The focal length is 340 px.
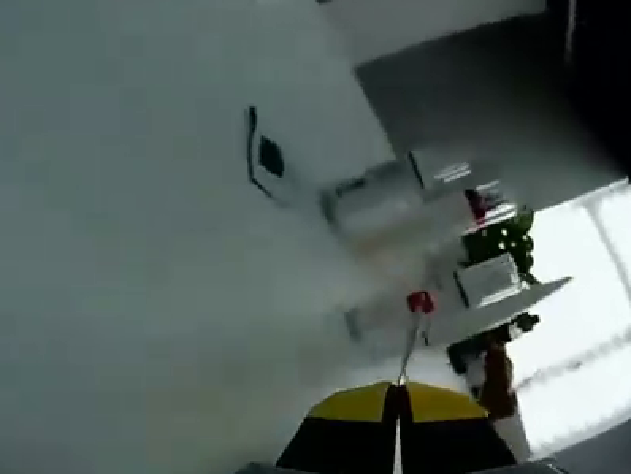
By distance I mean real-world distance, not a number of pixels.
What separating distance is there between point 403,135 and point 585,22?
1975mm

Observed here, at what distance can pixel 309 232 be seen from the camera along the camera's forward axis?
283mm

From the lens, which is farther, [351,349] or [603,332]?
[603,332]

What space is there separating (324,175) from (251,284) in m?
0.219

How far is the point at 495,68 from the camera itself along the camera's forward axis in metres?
2.494

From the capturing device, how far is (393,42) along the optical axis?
2.438m

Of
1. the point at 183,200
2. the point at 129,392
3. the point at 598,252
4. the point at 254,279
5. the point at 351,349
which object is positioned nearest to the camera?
the point at 129,392

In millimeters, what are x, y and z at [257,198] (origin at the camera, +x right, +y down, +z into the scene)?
(-39, -25, 222)

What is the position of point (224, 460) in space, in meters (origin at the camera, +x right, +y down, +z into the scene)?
(-0.042, 0.089, 0.111)

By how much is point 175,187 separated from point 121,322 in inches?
2.81

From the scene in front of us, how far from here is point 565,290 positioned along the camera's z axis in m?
1.765

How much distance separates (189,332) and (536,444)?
7.677 feet

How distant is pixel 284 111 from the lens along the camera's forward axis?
0.321 meters

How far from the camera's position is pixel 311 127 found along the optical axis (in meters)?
0.389

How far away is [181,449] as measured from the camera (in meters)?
0.097

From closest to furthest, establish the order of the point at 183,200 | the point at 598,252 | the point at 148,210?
1. the point at 148,210
2. the point at 183,200
3. the point at 598,252

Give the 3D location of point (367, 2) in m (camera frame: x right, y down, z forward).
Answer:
(0.297, -1.808, 2.116)

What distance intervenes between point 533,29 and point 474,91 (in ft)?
3.697

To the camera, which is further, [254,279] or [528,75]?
[528,75]

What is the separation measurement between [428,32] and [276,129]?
2779 mm

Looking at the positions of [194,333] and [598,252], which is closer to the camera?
[194,333]

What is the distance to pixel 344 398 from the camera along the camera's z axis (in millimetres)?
96

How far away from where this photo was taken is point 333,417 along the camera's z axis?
0.085 meters
